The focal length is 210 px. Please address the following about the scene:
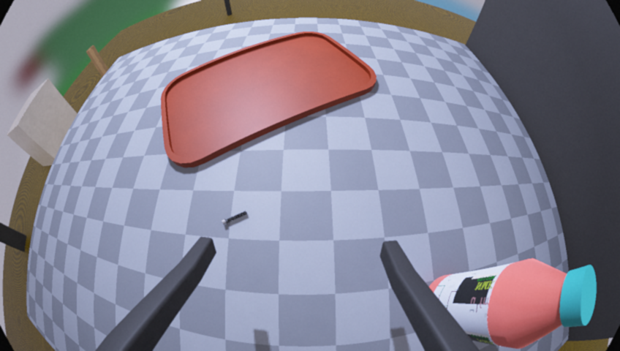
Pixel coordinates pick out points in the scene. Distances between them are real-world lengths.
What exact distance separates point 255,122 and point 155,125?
0.158 m

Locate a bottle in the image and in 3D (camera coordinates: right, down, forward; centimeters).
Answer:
[503,290], at (10.6, 6.3, 7.1)

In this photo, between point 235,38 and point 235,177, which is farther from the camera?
point 235,38

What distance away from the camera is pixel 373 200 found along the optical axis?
19.8 cm

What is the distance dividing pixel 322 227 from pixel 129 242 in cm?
21.3

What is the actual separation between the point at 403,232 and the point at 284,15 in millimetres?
2825

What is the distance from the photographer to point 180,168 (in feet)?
0.696

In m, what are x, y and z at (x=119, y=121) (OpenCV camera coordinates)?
(-0.325, -0.093, 0.254)

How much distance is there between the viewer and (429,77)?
29.7 centimetres

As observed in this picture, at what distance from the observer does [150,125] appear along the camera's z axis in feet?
0.803

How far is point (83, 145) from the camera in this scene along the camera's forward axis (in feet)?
0.769

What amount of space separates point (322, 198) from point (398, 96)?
18.6 cm

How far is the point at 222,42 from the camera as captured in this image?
34.3cm

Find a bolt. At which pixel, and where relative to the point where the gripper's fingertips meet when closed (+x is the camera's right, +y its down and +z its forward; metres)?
(233, 218), offset (-0.061, -0.003, 0.071)

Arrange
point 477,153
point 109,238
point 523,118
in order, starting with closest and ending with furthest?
point 109,238
point 477,153
point 523,118

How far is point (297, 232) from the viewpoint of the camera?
184 millimetres

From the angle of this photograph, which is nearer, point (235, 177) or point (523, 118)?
point (235, 177)

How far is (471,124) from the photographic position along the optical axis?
9.88 inches

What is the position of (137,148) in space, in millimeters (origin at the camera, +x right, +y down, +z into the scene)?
(-238, -37, 226)

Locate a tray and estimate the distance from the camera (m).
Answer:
(256,93), 0.260 m
